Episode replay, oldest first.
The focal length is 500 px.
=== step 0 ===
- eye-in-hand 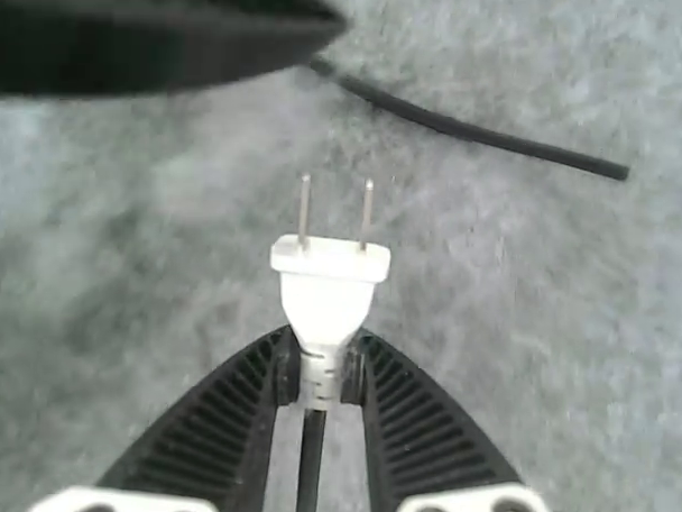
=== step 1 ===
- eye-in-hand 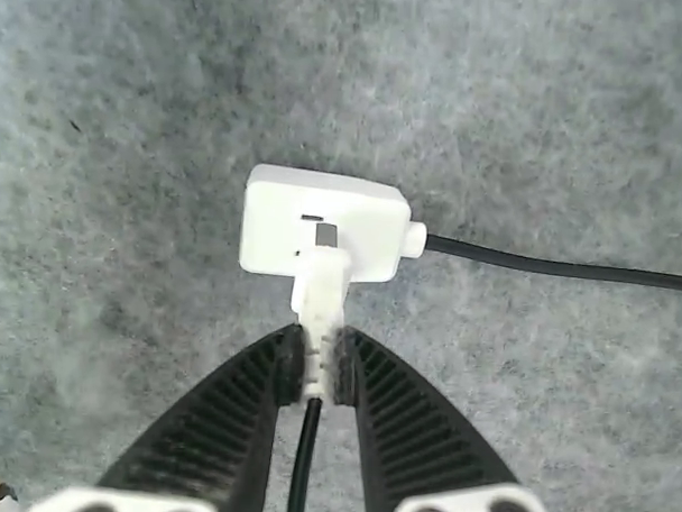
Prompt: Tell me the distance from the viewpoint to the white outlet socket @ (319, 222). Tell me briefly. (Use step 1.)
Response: Its depth is about 14.5cm.

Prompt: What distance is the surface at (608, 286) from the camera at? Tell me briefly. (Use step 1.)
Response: About 17.5cm.

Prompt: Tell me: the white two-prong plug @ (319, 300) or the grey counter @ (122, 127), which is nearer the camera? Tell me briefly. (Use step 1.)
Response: The nearer one is the white two-prong plug.

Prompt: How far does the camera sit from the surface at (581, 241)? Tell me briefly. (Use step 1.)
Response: Estimated at 17.0cm.

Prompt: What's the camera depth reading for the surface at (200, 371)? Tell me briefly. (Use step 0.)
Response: 18.6cm, roughly.

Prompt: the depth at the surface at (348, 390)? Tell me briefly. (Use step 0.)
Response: Around 12.5cm.

